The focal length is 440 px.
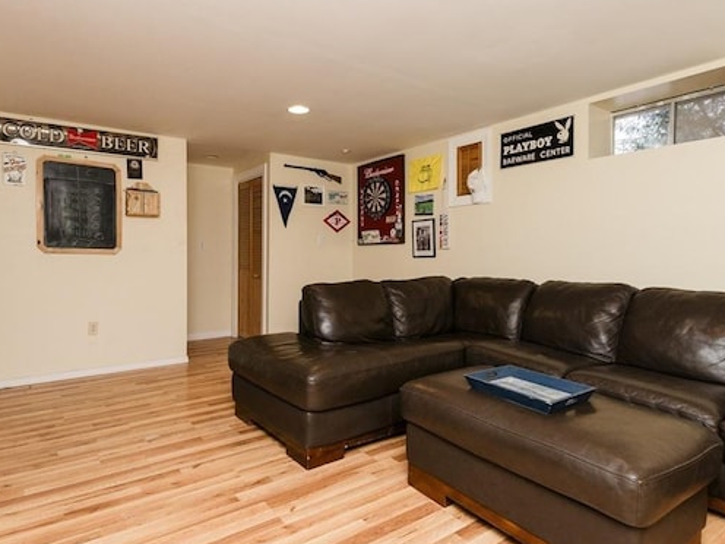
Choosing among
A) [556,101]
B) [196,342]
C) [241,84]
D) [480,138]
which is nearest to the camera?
[241,84]

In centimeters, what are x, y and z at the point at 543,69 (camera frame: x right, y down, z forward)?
(108, -123, 269)

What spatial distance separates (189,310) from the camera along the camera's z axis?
5.24m

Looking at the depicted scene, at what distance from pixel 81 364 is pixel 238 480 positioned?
2.47 m

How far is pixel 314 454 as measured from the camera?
7.38 ft

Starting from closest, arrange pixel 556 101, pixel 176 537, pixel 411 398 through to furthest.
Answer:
pixel 176 537
pixel 411 398
pixel 556 101

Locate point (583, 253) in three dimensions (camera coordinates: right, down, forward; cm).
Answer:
(160, -14, 332)

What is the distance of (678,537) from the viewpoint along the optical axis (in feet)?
4.94

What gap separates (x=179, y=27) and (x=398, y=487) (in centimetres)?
243

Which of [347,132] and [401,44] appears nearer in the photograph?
[401,44]

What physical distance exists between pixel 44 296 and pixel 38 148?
123 centimetres

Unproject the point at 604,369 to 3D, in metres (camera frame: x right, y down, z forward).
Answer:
(1.26, 0.51, 2.41)

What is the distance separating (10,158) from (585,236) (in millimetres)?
4485

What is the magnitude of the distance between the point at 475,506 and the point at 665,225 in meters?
2.21

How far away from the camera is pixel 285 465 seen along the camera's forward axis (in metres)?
2.26

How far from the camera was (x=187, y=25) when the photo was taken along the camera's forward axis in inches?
79.7

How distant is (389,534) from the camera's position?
174 centimetres

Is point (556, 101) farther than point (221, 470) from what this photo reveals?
Yes

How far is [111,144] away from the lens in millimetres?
3725

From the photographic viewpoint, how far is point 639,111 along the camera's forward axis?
3.19 meters

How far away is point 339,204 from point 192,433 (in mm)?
3380

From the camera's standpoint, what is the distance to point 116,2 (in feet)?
5.94

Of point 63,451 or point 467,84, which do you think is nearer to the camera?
point 63,451
